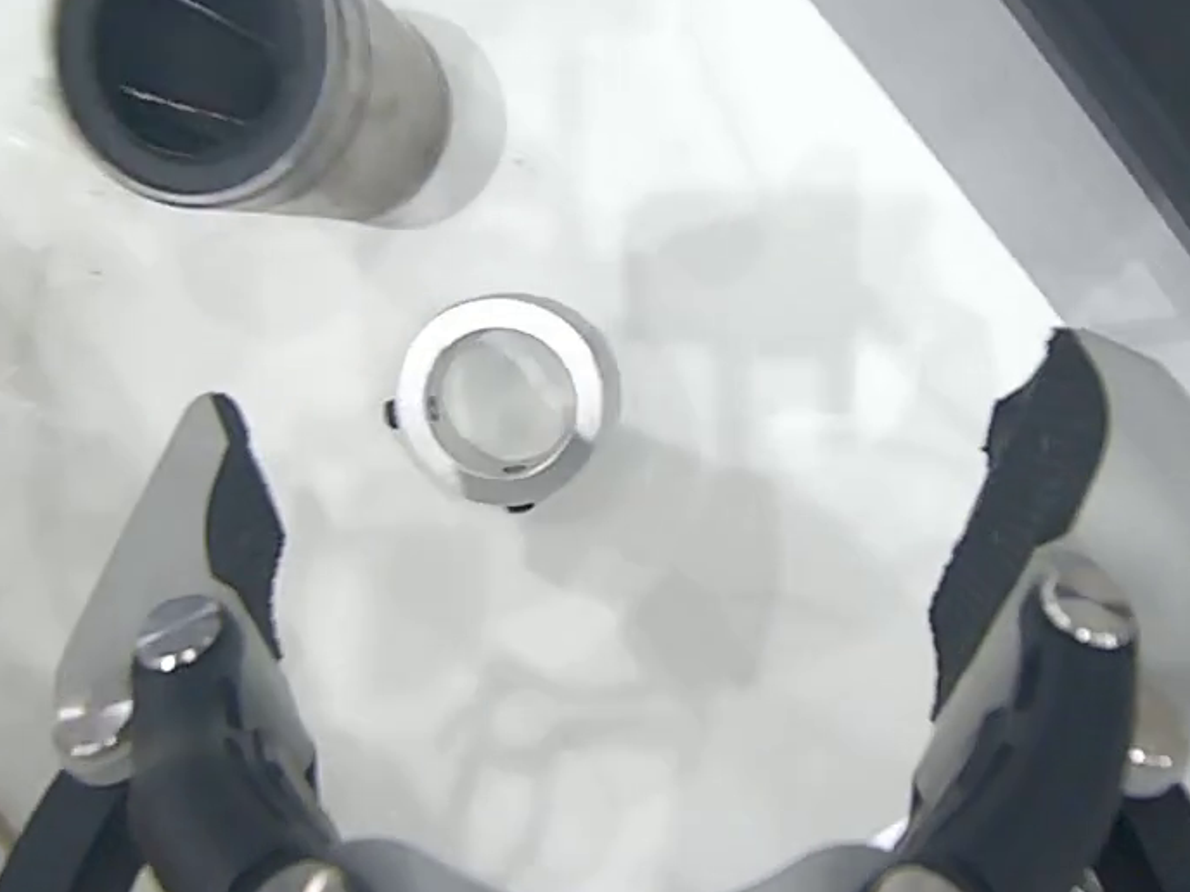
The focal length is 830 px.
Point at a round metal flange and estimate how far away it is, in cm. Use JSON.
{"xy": [514, 481], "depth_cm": 19.4}
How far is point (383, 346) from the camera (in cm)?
20.5
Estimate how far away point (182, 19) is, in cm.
14.6
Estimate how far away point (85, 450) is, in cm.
21.4
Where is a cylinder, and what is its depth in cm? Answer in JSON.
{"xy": [223, 63], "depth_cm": 16.2}
